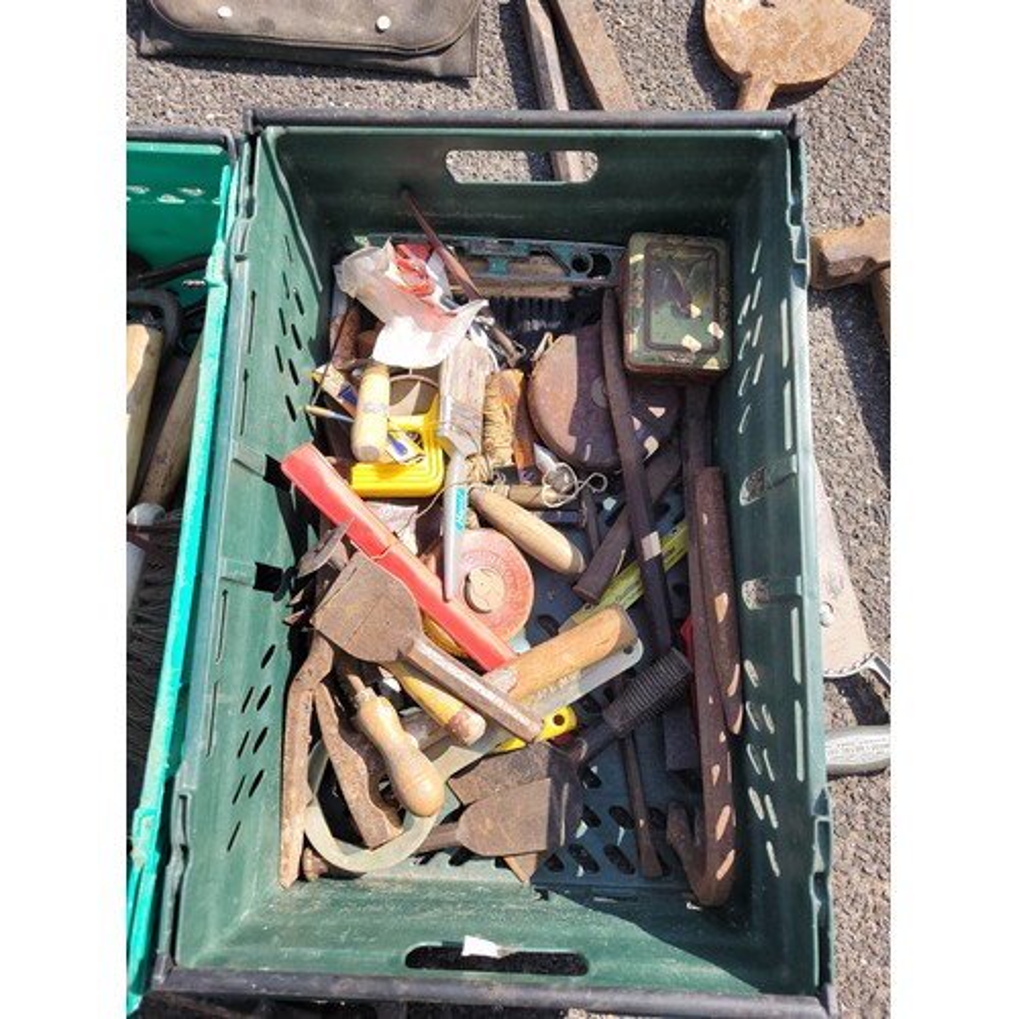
From one end to the other, the wooden-handled awl located at (394, 746) is roughly 14 centimetres.
At its longest, the orange handle tool measures roughly 24 centimetres.
